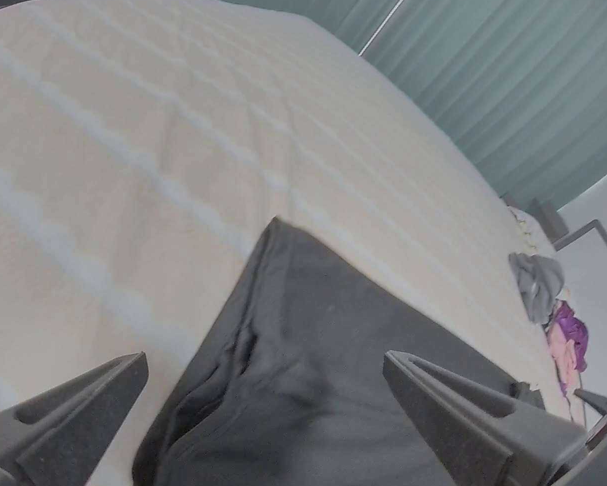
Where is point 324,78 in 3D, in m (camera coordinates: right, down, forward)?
(0.050, -0.334, 0.474)

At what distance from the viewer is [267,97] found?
0.956 feet

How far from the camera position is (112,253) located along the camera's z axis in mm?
115

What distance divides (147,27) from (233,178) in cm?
28.0

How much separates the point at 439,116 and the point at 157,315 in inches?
68.79

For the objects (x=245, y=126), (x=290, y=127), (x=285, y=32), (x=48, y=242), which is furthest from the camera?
(x=285, y=32)

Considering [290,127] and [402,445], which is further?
[290,127]

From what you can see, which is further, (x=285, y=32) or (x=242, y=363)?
(x=285, y=32)

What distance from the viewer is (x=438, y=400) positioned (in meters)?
0.062

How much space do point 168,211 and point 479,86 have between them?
1751 millimetres

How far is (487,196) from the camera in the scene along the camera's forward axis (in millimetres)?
934

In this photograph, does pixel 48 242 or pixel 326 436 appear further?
pixel 326 436

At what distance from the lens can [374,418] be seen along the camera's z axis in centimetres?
15.4

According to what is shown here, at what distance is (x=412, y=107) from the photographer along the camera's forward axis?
38.87 inches

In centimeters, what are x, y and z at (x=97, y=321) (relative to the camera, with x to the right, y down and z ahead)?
(-9.6, 3.9, 9.7)

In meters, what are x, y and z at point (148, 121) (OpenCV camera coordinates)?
(-0.120, -0.096, 0.168)

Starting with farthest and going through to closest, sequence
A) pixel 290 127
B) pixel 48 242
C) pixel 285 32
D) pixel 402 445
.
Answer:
pixel 285 32 > pixel 290 127 > pixel 402 445 > pixel 48 242

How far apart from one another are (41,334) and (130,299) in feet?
0.155

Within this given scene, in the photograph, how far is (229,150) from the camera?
0.673 feet

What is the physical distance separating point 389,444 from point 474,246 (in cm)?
45.3

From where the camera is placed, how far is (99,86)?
0.154 meters

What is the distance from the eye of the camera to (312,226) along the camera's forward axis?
220mm

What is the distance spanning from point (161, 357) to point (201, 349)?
0.021 m
